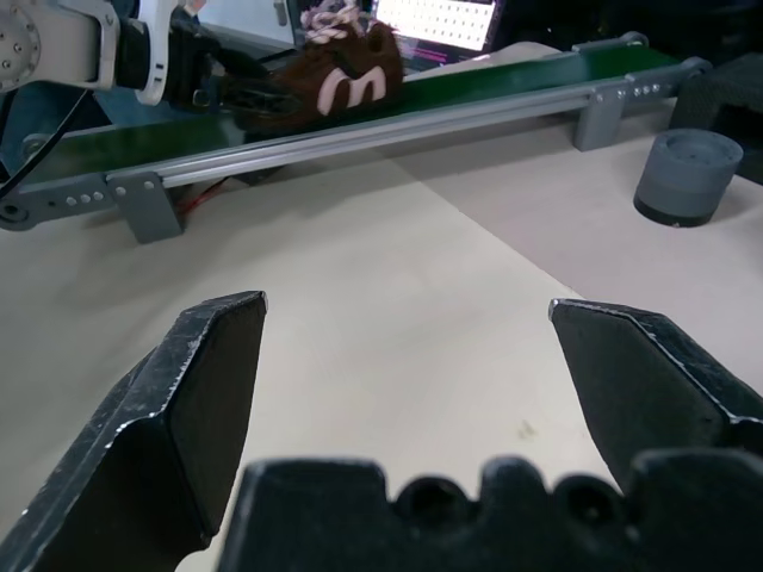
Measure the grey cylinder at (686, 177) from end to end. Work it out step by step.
Real size ≈ 7.4 cm
Edge pixels: (668, 224), (705, 130)
Size in the image = √((705 − 668)² + (224 − 130)²) = 101 px
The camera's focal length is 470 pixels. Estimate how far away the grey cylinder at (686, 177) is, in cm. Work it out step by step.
Depth = focal length × real size ÷ size in the image = 470 × 7.4 ÷ 101 = 34.4 cm
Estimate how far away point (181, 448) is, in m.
0.06
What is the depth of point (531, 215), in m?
0.42
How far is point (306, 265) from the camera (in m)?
0.40
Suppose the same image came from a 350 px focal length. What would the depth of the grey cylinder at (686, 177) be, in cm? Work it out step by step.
Depth = focal length × real size ÷ size in the image = 350 × 7.4 ÷ 101 = 25.6 cm
